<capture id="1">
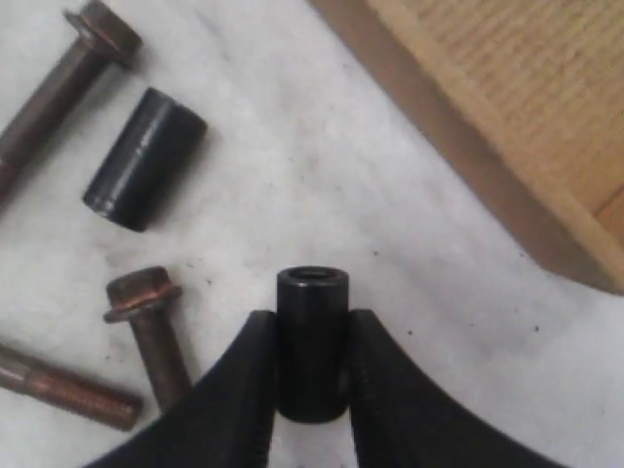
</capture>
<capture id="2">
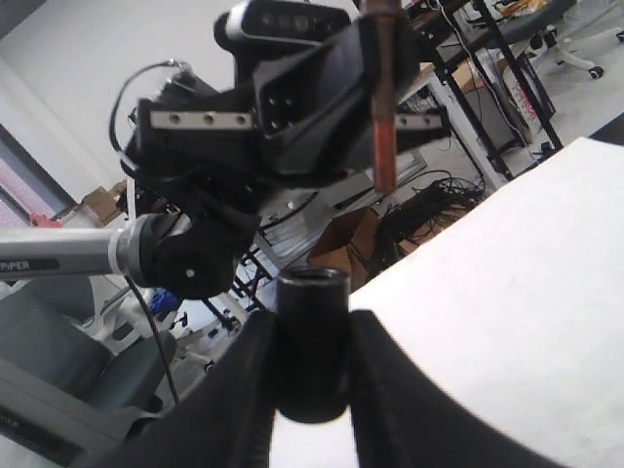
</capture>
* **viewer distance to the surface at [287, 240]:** 3367 millimeters
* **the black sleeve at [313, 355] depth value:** 105 millimeters
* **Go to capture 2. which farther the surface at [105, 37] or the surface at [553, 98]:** the surface at [105, 37]
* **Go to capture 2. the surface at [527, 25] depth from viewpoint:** 2509 millimeters
